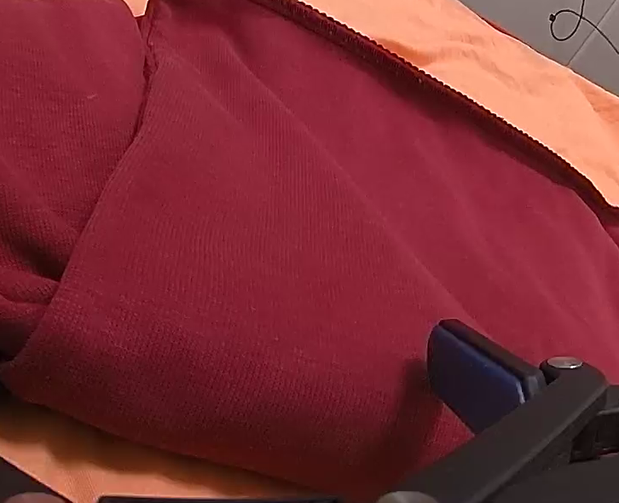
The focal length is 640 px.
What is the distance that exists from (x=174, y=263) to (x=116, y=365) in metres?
0.033

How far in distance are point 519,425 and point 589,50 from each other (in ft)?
6.591

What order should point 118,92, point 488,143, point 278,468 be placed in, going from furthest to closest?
point 488,143
point 118,92
point 278,468

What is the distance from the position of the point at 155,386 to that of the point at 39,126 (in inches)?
2.94

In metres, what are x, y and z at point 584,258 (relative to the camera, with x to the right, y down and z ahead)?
(0.155, 0.007, 0.337)

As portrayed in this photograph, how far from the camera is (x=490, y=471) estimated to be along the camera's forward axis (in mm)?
76

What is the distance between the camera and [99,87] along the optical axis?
179mm

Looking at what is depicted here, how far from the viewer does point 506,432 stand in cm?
8.5

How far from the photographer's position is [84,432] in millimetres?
138

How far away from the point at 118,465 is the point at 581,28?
1.975m

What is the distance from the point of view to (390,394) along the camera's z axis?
0.161 metres

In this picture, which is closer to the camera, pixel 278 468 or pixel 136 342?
pixel 136 342

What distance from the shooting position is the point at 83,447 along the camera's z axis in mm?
136

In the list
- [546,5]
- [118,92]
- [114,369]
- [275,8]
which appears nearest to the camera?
[114,369]

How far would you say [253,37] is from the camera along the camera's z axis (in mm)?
292

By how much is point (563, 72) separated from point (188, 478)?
25.73 inches

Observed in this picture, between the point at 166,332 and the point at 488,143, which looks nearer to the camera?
the point at 166,332

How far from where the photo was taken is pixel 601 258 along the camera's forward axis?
1.173 feet

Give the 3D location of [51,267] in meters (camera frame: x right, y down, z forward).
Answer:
(-0.058, 0.004, 0.136)

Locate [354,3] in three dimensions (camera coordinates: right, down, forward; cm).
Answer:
(4.0, -20.2, 49.8)

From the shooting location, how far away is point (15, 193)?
13.7cm

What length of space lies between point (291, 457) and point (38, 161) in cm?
9.7

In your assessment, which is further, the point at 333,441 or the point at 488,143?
the point at 488,143
